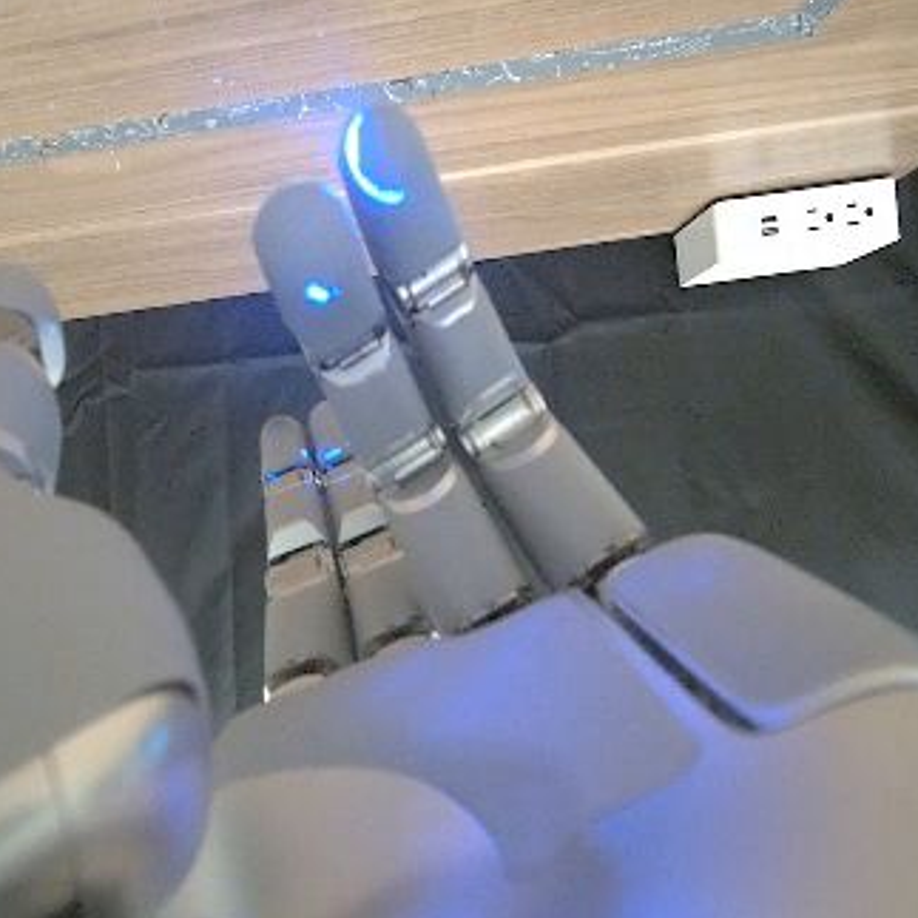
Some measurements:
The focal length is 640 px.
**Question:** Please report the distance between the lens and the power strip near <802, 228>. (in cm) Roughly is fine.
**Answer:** Approx. 48 centimetres.

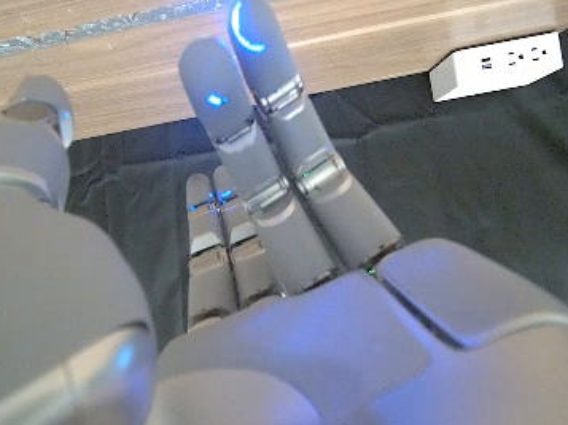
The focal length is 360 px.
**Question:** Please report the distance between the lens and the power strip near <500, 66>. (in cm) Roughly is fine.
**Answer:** Approx. 46 centimetres.

